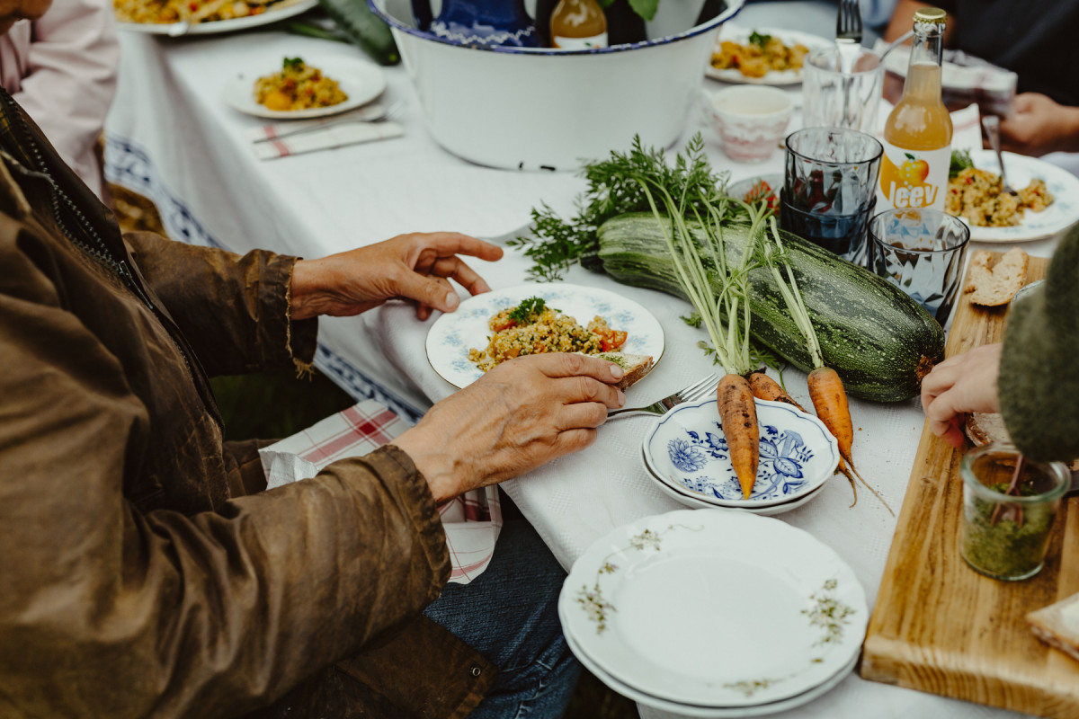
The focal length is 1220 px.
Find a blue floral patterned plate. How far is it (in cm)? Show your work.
Position in the image: (557, 297)
Opposite edges: (428, 336), (651, 313)
Span in the image = sqrt((651 - 428)^2 + (336 - 313)^2) = 224 px
Physical span ≈ 18.8 cm
Depth = focal length * physical span / span in the image = 1220 * 18.8 / 224 = 102.4 cm
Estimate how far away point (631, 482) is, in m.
0.874
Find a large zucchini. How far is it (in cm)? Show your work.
Position in the image: (831, 300)
Opposite edges: (601, 228), (940, 358)
Span in the image = sqrt((940 - 601)^2 + (358 - 228)^2) = 363 px
Physical span ≈ 28.0 cm
Depth = focal length * physical span / span in the image = 1220 * 28.0 / 363 = 94.1 cm
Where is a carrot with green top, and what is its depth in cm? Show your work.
Position in the image: (711, 304)
Opposite edges: (689, 146), (746, 498)
Span in the image = sqrt((746 - 689)^2 + (498 - 146)^2) = 357 px
Physical span ≈ 29.1 cm
Depth = focal length * physical span / span in the image = 1220 * 29.1 / 357 = 99.4 cm
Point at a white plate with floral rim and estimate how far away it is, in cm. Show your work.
Position in the image: (714, 607)
Opposite edges: (559, 596), (868, 617)
Span in the image = sqrt((868 - 559)^2 + (617 - 596)^2) = 310 px
Physical span ≈ 18.9 cm
Depth = focal length * physical span / span in the image = 1220 * 18.9 / 310 = 74.4 cm
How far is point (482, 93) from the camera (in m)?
1.233
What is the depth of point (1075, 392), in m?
0.677
